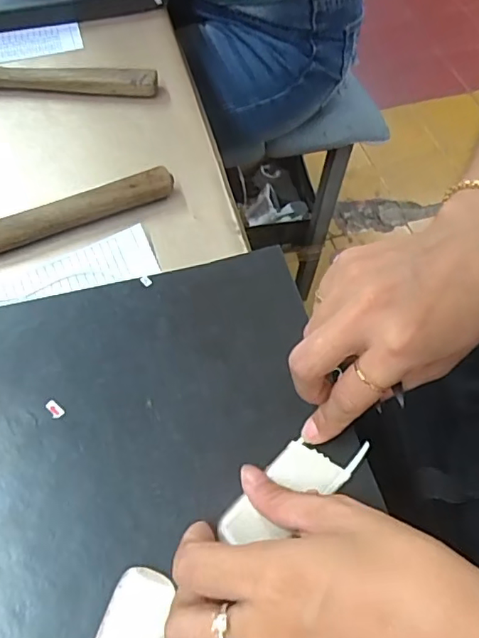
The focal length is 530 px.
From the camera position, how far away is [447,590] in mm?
213

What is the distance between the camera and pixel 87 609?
0.260 m

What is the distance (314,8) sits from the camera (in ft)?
1.949

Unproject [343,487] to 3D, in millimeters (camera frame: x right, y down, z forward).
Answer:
(54, 88, 292)

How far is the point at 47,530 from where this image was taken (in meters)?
0.275

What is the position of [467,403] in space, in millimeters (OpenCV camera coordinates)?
(154, 57, 377)

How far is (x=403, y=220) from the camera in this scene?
1310mm

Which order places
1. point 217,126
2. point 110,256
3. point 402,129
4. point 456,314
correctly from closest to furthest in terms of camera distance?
point 456,314, point 110,256, point 217,126, point 402,129

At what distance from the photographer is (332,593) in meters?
0.211

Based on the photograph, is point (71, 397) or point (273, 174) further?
point (273, 174)

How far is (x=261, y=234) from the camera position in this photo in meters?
1.007

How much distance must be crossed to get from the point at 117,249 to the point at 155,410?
126 mm

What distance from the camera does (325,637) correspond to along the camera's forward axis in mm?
209

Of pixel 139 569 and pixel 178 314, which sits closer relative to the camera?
pixel 139 569

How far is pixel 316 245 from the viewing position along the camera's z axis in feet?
3.375

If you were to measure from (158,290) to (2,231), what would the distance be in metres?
0.124

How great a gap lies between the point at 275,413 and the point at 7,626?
167 millimetres

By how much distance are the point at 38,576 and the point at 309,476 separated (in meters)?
0.146

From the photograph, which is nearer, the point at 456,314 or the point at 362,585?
the point at 362,585

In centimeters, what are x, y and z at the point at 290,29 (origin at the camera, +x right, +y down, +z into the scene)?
(5.9, -34.0, 60.6)

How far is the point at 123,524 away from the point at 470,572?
0.161 m

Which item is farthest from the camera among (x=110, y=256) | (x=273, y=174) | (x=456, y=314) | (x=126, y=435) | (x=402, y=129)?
(x=402, y=129)

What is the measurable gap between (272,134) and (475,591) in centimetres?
61.2
